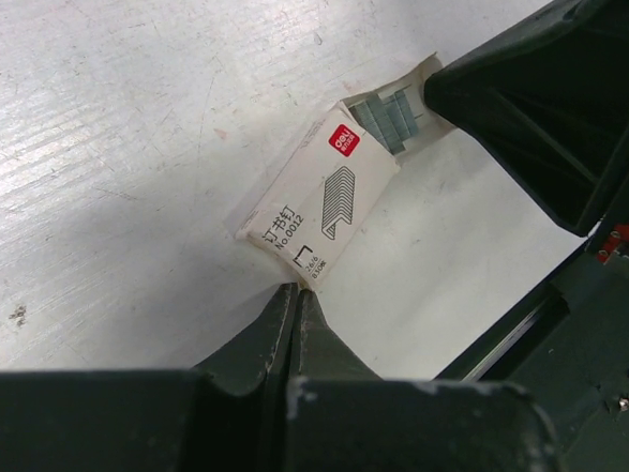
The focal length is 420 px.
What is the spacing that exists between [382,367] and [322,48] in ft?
0.415

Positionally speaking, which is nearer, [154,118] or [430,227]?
[154,118]

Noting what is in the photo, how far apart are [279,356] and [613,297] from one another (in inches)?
9.84

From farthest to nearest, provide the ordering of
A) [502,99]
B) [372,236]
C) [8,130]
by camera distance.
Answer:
[372,236] > [502,99] > [8,130]

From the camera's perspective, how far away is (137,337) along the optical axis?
0.130 meters

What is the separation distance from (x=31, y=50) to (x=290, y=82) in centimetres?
7.7

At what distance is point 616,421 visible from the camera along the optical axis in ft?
0.832

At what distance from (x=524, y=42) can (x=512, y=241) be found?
0.381 feet

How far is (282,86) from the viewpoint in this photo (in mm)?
147

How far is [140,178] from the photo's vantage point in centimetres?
12.8

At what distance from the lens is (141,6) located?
125mm

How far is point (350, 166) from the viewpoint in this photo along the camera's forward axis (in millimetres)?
143

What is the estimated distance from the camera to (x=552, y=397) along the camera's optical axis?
0.226 meters

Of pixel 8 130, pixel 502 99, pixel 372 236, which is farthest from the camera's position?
pixel 372 236

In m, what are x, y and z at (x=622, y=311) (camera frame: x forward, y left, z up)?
(0.254, -0.188, -0.046)

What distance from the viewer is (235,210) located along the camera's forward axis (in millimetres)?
142

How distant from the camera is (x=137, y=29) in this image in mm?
125

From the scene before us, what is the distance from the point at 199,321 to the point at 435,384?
0.117 meters

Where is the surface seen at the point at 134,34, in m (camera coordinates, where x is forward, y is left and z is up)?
(0.125, 0.053, 0.060)

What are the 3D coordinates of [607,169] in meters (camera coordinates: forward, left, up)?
(0.105, -0.073, 0.017)

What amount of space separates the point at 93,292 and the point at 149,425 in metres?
0.107

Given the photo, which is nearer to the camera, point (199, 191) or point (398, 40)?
point (199, 191)

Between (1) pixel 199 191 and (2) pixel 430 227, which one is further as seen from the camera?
(2) pixel 430 227
